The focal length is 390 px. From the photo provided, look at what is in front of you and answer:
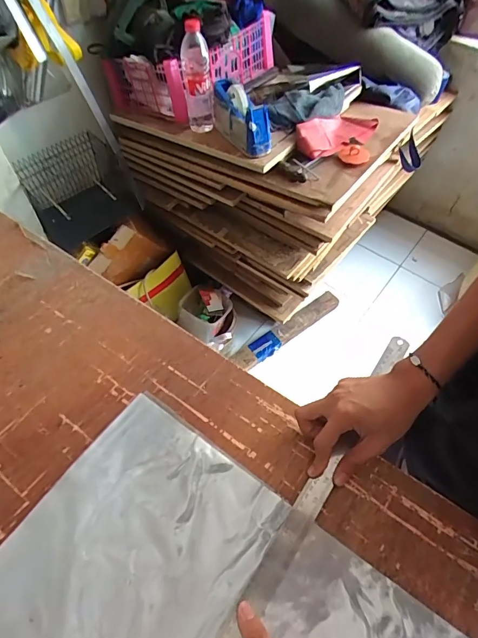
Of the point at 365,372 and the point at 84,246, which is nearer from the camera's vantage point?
the point at 84,246

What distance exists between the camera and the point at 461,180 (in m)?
1.52

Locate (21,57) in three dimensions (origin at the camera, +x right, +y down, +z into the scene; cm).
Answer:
(-43.8, -52.5, 79.2)

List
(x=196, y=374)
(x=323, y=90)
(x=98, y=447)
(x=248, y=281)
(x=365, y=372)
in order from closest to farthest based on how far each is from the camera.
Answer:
(x=98, y=447) < (x=196, y=374) < (x=323, y=90) < (x=248, y=281) < (x=365, y=372)

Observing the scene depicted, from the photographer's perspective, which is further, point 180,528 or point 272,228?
point 272,228

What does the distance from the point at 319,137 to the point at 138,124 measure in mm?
470

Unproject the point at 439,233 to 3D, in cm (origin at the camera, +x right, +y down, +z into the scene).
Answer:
(89.3, -37.8, 174.8)

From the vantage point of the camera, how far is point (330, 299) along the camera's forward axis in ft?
5.11

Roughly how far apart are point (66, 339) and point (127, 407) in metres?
0.14

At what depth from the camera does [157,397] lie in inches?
19.07

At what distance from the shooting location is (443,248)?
174.2 centimetres

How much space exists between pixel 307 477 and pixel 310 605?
114mm

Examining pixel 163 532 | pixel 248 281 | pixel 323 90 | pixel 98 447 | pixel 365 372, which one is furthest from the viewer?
pixel 365 372

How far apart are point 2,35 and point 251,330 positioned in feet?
3.58

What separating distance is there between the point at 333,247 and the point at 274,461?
0.85 meters

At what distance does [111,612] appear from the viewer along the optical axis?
36.1 centimetres

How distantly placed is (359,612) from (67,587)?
27.6cm

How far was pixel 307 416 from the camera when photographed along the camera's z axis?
448 mm

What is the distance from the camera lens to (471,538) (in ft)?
1.33

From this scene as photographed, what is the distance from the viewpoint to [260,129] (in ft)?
2.80

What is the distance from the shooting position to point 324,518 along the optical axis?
16.31 inches

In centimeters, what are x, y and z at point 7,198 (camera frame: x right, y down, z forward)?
(-52.5, -27.3, 89.1)

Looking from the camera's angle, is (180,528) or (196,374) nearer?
(180,528)
